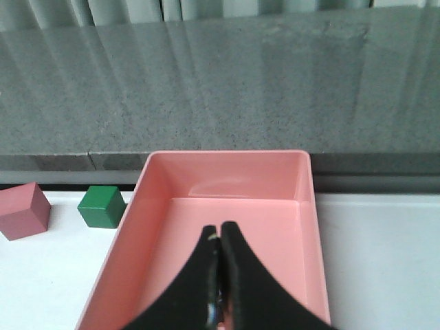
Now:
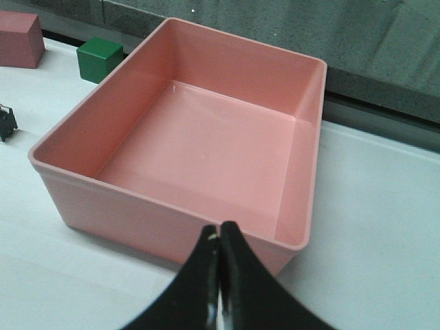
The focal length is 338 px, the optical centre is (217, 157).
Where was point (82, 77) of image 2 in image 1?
[89, 226]
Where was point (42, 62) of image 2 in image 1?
[51, 221]
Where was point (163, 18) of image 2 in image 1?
[147, 153]
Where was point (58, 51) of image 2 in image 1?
[63, 203]
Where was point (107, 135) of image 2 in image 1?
[125, 300]
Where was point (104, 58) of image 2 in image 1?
[103, 208]
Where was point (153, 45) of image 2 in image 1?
[144, 188]
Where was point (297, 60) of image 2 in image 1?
[281, 157]
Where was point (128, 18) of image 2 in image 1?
[116, 160]
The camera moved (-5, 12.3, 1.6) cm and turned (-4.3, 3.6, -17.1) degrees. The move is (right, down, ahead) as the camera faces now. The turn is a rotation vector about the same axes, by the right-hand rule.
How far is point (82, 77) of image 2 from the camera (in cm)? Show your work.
Match in image 1: (89, 226)
Lens distortion: small
Without the rotation = (89, 226) rotated by (4.3, -3.6, 17.1) degrees = (54, 157)
Shift in y = 157 - 77 = 80 px
Pixels from centre = 157 - 157 = 0 px
Depth = (focal length × move down - pixels from centre × move ahead) / shift = (338 × 12.3 - 0 × 1.6) / 80 = (4157.4 - 0) / 80 = 4157.4 / 80 = 52.0 cm
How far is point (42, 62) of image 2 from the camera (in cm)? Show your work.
Match in image 1: (51, 221)
Lens distortion: small
Without the rotation = (51, 221) rotated by (4.3, -3.6, 17.1) degrees = (17, 141)
Shift in y = 141 - 62 = 79 px
Pixels from centre = 141 - 157 = -16 px
Depth = (focal length × move down - pixels from centre × move ahead) / shift = (338 × 12.3 - (-16) × 1.6) / 79 = (4157.4 - (-25.6)) / 79 = 4183 / 79 = 52.9 cm
